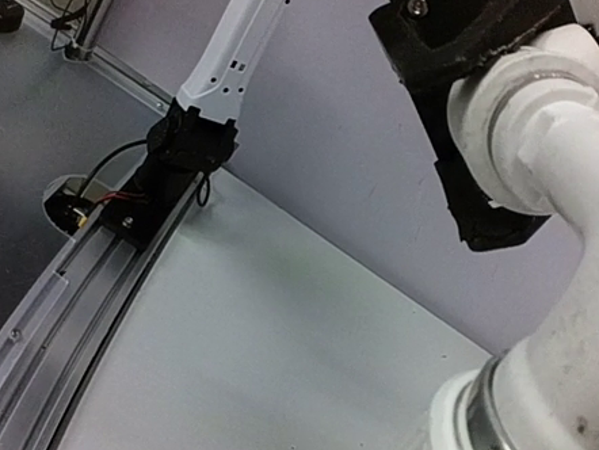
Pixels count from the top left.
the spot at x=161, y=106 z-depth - 73.0cm.
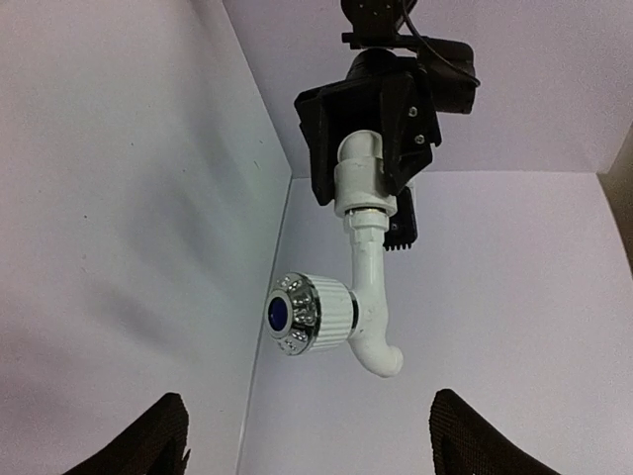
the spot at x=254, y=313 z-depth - 68.4cm.
